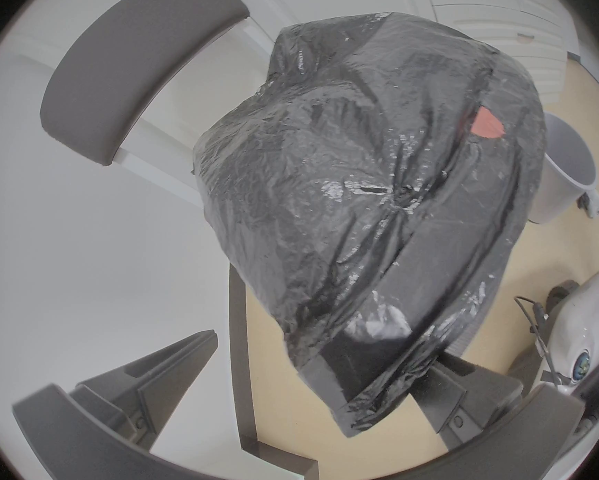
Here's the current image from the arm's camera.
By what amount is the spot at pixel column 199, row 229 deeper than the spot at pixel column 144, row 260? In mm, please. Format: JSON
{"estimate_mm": 225}

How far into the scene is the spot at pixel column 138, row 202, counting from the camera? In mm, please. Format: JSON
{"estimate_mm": 481}

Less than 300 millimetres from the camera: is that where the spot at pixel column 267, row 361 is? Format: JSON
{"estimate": false}

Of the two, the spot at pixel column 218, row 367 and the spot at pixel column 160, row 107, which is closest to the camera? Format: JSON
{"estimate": "spot at pixel column 160, row 107"}

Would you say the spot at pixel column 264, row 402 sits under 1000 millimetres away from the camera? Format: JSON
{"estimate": true}

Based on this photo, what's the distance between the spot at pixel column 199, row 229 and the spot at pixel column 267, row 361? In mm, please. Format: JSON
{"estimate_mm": 601}

